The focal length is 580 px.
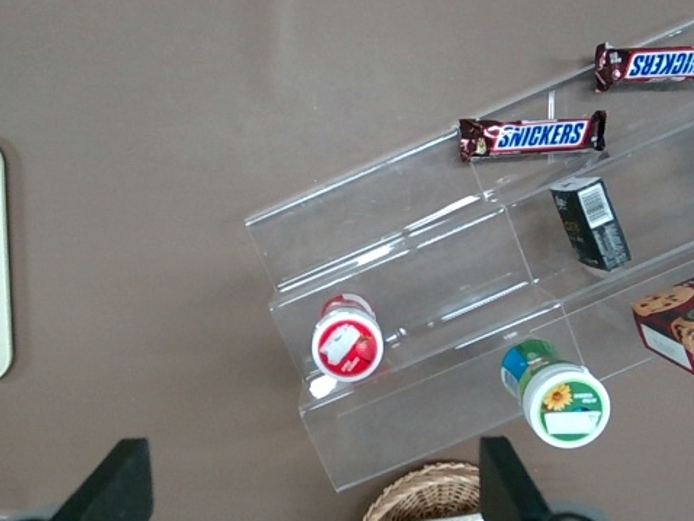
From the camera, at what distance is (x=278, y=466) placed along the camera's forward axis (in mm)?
616

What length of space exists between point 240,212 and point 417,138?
19.2cm

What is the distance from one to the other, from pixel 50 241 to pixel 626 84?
589 millimetres

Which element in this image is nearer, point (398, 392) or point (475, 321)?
point (398, 392)

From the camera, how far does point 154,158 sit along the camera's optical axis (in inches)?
22.49

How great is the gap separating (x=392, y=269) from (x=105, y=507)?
473mm

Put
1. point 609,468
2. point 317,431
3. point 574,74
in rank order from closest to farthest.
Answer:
1. point 317,431
2. point 574,74
3. point 609,468

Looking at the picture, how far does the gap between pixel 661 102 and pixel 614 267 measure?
0.685 ft

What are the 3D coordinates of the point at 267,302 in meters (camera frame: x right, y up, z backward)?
(-0.080, -0.043, -0.590)

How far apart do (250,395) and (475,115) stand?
0.37 meters

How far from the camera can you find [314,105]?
1.856 ft

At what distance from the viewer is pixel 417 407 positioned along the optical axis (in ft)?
1.65

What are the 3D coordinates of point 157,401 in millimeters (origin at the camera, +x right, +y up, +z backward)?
(-196, -146, -605)

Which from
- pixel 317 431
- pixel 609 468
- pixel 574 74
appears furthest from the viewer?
pixel 609 468

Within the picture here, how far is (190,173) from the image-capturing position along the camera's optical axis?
573mm

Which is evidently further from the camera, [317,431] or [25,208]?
[25,208]

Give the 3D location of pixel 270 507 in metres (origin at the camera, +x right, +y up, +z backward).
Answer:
(-0.081, -0.262, -0.622)

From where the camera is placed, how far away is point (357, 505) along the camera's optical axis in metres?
0.62

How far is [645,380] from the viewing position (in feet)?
1.97

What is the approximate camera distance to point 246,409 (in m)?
0.61

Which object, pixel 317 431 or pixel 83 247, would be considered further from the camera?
pixel 83 247

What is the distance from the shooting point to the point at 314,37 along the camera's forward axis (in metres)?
0.56

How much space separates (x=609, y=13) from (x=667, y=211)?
204mm
